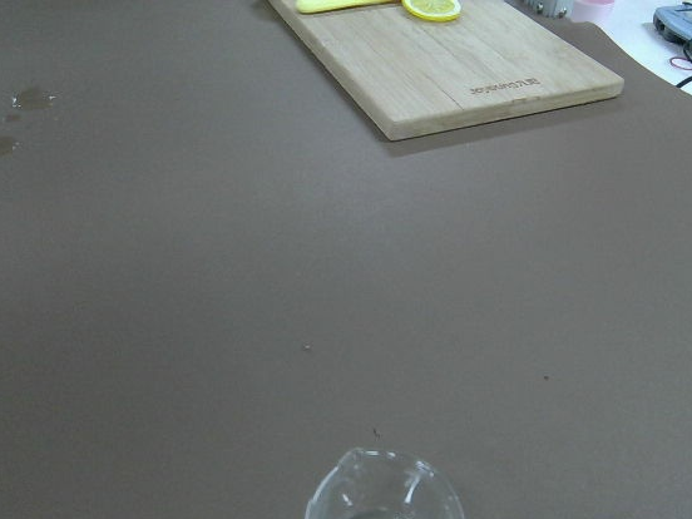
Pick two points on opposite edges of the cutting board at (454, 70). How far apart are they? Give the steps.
True size ≈ 25.9 cm
Endpoints: (329, 70), (609, 70)
Size in pixels = 609 - 329 = 280 px
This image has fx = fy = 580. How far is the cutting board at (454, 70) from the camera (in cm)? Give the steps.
Distance = focal length * true size / size in pixels = 580 * 25.9 / 280 = 53.6 cm
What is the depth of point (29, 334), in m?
0.29
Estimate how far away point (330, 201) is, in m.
0.39
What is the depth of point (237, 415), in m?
0.27
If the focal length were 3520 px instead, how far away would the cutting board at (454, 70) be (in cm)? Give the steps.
Distance = focal length * true size / size in pixels = 3520 * 25.9 / 280 = 325.6 cm
